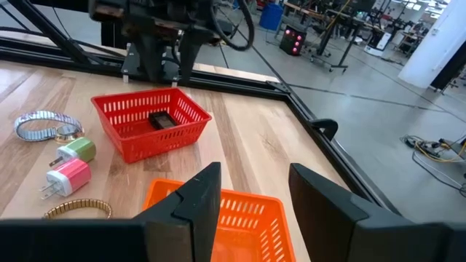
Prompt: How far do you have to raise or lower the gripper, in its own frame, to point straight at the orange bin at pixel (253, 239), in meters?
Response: 0.172 meters down

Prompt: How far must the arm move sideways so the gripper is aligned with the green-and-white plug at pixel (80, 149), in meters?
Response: 0.211 meters left

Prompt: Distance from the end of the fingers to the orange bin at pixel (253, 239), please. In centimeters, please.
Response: Around 21.7 centimeters

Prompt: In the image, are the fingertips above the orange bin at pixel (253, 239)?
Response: Yes

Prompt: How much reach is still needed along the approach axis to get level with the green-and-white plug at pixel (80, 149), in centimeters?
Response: Around 18.3 centimeters

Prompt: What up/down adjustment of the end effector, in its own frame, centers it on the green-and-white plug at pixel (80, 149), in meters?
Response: 0.073 meters down

